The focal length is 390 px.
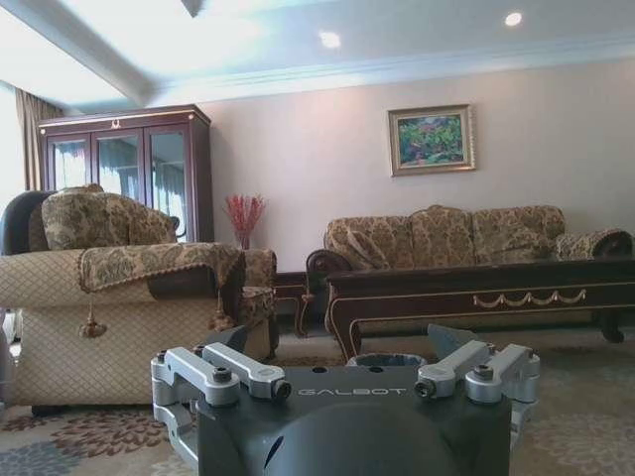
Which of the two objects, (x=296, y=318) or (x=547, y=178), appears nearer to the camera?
(x=296, y=318)

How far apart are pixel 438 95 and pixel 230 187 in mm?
2233

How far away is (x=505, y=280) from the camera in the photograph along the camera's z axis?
163.3 centimetres

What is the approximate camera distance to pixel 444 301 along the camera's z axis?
1.659 meters

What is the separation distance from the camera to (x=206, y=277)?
4.634 ft

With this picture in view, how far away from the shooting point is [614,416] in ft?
4.209

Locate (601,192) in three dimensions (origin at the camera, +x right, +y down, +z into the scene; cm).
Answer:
(262.4, -47.1, 359.9)

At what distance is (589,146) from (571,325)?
6.181ft

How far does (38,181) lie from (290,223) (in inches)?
95.53

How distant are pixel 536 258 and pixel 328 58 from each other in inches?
101.34

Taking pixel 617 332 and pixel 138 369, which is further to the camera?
pixel 617 332

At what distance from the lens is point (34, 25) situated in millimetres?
2707

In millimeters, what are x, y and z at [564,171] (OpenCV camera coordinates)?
(2301, -681, 3644)

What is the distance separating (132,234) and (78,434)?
920 mm

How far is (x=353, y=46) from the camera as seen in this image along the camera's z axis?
11.719ft

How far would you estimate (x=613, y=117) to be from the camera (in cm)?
362.8

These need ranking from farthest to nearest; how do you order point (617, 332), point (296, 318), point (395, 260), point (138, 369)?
1. point (395, 260)
2. point (296, 318)
3. point (617, 332)
4. point (138, 369)

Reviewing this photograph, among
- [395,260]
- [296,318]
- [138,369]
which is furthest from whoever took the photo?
[395,260]

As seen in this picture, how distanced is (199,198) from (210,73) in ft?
4.319

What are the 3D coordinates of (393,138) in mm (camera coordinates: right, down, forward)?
(723, -1023, 3800)

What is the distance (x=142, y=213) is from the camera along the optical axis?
2.148 meters

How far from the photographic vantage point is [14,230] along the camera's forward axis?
157.7cm

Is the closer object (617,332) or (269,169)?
(617,332)
